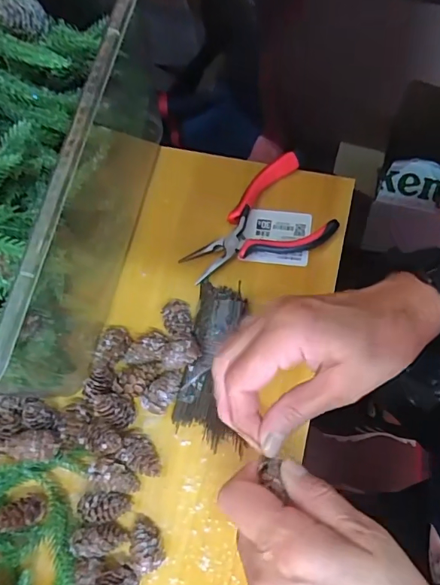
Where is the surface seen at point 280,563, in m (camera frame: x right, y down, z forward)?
(0.028, 0.123, 0.183)

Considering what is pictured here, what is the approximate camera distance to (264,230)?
402 mm

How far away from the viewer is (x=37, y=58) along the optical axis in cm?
32.1

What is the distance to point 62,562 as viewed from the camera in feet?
0.99

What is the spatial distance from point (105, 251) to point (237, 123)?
0.34 metres

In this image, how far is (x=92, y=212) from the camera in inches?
14.75

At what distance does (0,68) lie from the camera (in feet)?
1.18

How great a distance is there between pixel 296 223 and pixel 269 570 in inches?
11.20

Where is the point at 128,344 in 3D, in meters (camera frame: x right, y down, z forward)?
(-0.065, 0.046, 0.365)

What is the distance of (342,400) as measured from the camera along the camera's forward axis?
22.5 centimetres

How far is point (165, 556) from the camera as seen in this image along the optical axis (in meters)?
0.31

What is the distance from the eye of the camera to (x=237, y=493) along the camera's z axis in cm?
21.1

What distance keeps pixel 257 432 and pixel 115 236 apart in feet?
0.71

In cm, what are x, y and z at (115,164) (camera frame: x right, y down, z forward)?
(-8.2, -10.3, 43.2)

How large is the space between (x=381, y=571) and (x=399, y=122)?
2.157 ft

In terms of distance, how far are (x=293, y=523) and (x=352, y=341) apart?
9.3 centimetres

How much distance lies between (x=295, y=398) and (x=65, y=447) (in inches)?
7.77

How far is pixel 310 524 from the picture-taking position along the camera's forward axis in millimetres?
190
